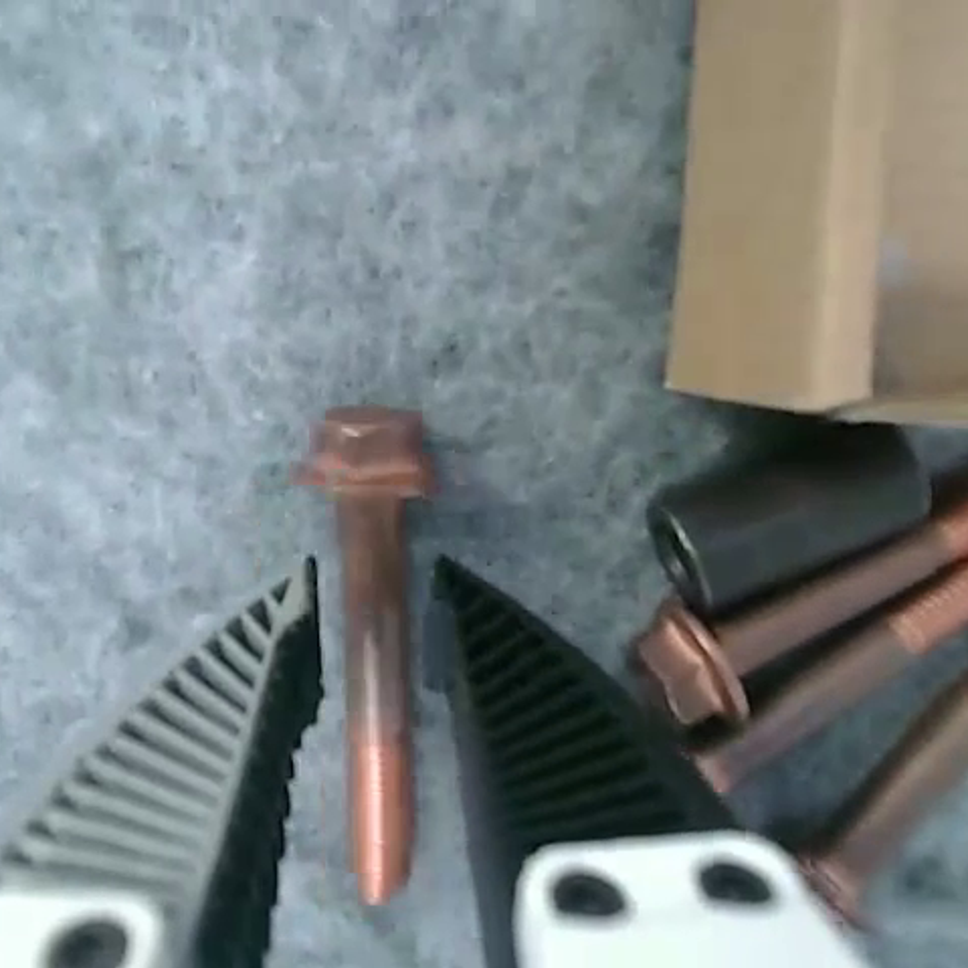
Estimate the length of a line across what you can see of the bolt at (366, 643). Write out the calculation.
Real size ≈ 7.5 cm
Edge pixels: (366, 407), (366, 902)
Size in pixels = 902 - 407 = 495 px
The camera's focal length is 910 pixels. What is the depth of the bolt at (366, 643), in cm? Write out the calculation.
Distance = focal length × real size / size in pixels = 910 × 7.5 / 495 = 13.8 cm
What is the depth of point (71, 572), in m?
0.138
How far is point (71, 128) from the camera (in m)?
0.128
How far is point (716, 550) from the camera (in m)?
0.129
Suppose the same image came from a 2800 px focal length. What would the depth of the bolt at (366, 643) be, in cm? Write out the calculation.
Distance = focal length × real size / size in pixels = 2800 × 7.5 / 495 = 42.4 cm
